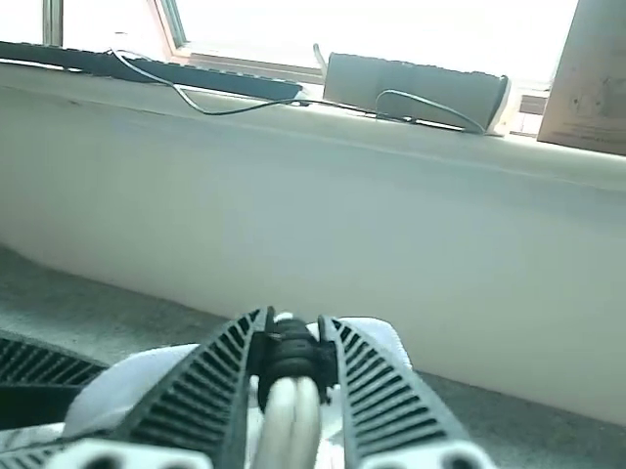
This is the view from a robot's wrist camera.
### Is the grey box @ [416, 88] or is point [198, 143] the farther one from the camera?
point [198, 143]

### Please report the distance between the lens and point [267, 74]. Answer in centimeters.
82.4 cm

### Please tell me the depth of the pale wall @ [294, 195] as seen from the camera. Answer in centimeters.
48.2 cm

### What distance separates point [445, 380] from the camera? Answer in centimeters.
49.4 cm

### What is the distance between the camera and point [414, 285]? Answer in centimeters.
48.2 cm

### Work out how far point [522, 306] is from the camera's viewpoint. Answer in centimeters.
45.9 cm

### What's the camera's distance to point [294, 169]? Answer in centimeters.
47.3 cm

